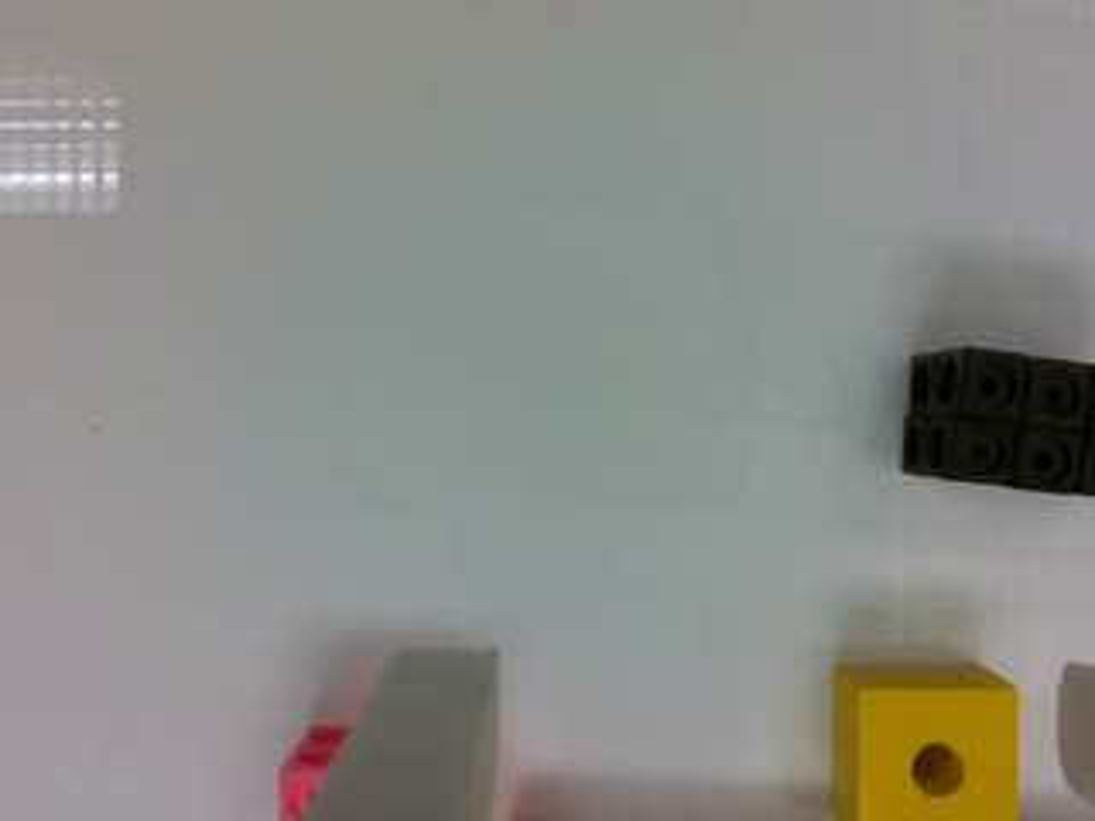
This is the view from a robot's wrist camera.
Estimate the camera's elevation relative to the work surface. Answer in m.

0.344 m.

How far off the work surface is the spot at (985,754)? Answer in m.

0.026 m.

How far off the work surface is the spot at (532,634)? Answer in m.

0.000 m.

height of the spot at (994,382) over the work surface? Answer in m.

0.031 m.

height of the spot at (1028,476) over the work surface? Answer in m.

0.030 m.

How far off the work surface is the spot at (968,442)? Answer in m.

0.031 m.

